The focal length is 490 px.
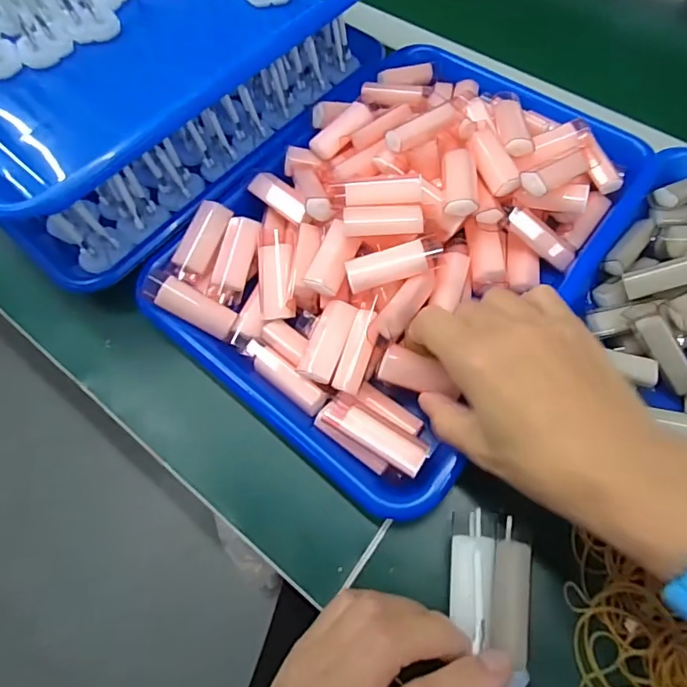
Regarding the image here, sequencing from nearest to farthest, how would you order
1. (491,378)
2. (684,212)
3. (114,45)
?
(491,378)
(684,212)
(114,45)

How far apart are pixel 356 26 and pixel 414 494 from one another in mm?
406

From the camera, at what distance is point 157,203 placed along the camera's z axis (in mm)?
393

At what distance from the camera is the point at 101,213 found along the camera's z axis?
0.396 m

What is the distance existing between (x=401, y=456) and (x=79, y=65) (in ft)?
1.211

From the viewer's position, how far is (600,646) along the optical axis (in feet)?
0.879

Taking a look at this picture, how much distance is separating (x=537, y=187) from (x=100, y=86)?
13.42 inches

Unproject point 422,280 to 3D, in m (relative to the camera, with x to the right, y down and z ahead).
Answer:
(0.051, -0.041, 0.300)

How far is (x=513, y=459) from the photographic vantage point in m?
0.221

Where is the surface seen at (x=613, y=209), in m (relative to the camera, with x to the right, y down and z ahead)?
(0.197, -0.098, 0.325)

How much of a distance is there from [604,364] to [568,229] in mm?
141

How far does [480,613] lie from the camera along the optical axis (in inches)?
9.88

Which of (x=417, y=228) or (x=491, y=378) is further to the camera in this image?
(x=417, y=228)

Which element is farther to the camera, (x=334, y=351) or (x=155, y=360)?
(x=155, y=360)

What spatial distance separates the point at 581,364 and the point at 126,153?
0.305 meters

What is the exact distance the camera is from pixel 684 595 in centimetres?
17.5

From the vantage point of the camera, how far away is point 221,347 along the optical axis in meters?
0.337

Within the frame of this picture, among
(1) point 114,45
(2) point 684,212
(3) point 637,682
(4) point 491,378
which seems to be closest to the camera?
(4) point 491,378

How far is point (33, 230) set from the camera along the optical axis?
0.388 meters

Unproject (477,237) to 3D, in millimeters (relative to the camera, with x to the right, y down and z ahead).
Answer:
(95, -74, 325)

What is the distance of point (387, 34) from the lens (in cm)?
43.2

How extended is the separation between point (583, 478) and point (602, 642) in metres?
0.128

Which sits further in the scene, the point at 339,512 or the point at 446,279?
the point at 339,512
